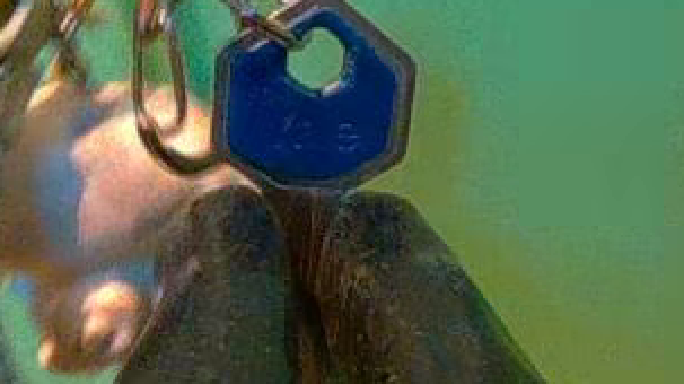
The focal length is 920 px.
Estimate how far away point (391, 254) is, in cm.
8.3
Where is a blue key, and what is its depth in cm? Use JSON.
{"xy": [292, 134], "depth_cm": 9.6}
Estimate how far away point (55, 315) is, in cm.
10.9
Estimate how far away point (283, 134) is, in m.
0.096
